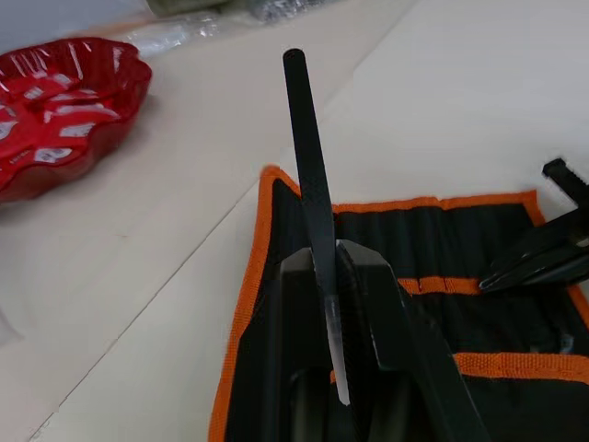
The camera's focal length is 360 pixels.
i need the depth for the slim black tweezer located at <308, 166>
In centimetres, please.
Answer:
about 10.2 centimetres
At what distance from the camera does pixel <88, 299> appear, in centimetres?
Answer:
about 24.7 centimetres
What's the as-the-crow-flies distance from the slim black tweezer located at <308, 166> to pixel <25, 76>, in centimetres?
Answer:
about 44.8 centimetres
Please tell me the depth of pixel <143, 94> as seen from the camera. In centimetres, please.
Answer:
about 35.0 centimetres
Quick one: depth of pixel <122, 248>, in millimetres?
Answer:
about 272 millimetres
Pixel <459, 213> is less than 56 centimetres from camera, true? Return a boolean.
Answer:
true
